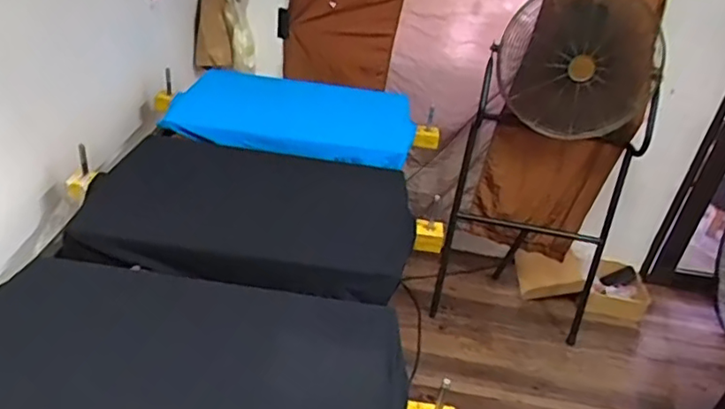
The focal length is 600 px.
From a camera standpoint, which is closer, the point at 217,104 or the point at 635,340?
the point at 217,104

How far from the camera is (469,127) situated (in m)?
2.039

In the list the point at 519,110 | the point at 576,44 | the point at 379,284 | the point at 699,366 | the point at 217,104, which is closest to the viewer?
the point at 379,284

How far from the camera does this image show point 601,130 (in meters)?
2.011

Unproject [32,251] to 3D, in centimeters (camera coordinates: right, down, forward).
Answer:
(-69.3, 9.9, 126.1)

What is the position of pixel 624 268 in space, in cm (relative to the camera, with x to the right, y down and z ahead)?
(113.0, 27.6, 258.8)

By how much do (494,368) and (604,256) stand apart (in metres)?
0.852

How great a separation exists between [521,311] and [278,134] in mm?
1347

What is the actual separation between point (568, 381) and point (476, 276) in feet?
1.893

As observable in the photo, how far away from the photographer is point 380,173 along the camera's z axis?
138.9 centimetres

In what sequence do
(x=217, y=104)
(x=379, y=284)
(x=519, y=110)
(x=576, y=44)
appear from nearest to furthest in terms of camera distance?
(x=379, y=284) → (x=217, y=104) → (x=576, y=44) → (x=519, y=110)

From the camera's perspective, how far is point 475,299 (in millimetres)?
2409

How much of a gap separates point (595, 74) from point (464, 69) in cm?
42.6

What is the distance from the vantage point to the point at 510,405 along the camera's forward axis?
1978mm

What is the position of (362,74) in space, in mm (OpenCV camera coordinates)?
(-2, -473, 2192)

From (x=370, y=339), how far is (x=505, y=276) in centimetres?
173.6

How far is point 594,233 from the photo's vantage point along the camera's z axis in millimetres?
2235

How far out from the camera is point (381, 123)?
1.558 m

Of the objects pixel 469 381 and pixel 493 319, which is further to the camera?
pixel 493 319

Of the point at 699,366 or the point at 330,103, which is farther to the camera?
the point at 699,366

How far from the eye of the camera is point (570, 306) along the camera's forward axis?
7.896ft

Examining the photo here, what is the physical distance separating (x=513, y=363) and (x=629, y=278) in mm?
810

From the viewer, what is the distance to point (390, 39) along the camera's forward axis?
1988mm
